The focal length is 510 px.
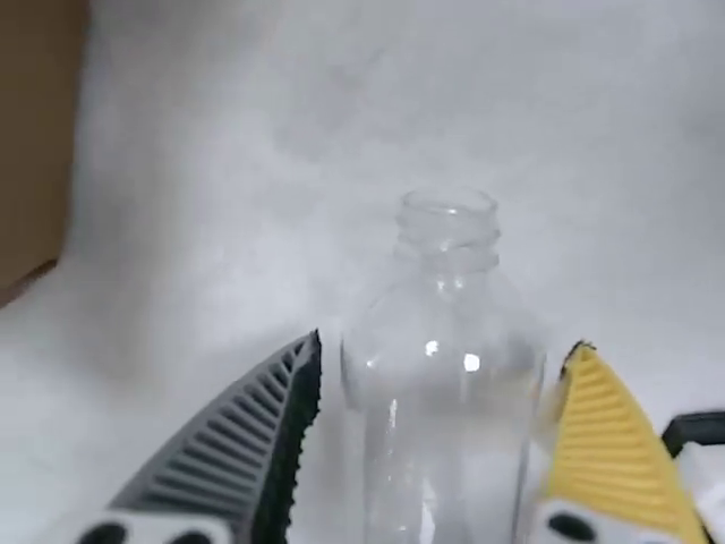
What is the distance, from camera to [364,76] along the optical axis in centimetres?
10.5

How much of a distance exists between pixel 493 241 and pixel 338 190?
3.7 cm

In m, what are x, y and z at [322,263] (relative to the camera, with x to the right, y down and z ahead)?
(-0.007, -0.001, 0.122)

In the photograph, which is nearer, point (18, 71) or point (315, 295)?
point (18, 71)

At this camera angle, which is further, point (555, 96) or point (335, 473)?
point (335, 473)

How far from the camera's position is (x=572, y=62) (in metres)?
0.103

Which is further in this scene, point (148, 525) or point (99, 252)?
point (99, 252)

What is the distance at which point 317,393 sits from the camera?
11.6 centimetres

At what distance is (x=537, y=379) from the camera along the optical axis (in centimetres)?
13.0

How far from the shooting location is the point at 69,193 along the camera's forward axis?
0.377 ft

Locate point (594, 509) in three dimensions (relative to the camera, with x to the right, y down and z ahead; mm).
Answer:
(36, 35, 76)

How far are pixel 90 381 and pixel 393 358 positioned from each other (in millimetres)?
81

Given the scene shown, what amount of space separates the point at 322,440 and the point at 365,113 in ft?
0.291

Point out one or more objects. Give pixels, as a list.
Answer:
- clear uncapped bottle (448, 273)

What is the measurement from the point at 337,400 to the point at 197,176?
0.068 m

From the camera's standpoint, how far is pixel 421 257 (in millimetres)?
119

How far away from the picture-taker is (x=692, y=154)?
110 millimetres

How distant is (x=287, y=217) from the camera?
0.384ft
